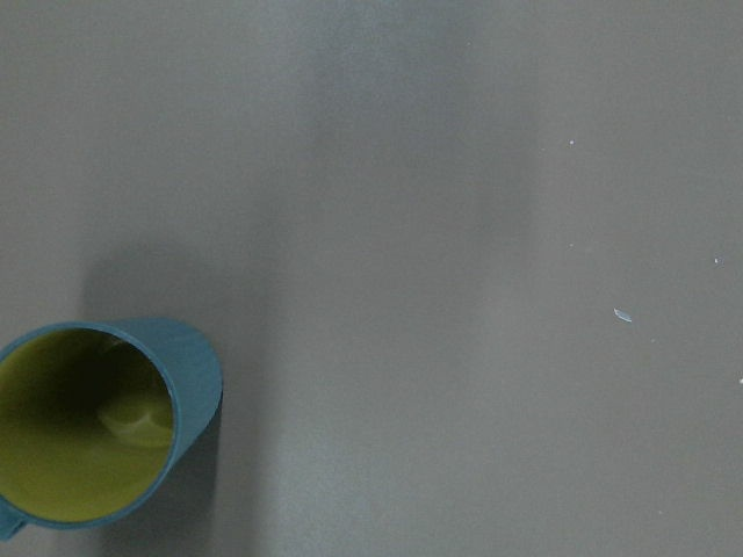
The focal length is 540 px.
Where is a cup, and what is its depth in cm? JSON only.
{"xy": [107, 400], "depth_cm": 30.7}
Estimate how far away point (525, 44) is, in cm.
33.1
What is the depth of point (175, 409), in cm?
23.2
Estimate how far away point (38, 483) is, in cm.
23.5
